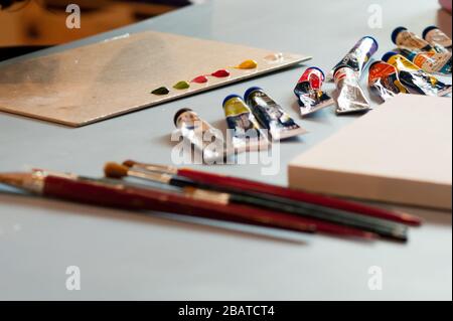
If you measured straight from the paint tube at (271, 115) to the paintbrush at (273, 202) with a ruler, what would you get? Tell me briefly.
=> Roughly 18.1 centimeters in a straight line.
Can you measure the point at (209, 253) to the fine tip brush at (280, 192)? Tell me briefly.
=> Estimated: 6.4 centimeters.
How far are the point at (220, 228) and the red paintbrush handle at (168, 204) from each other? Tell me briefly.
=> That's roughly 3.7 centimeters.
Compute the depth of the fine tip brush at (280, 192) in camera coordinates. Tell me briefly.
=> Somewhere near 82.5 centimeters.
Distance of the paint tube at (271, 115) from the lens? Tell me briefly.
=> Somewhere near 98.4 centimeters.
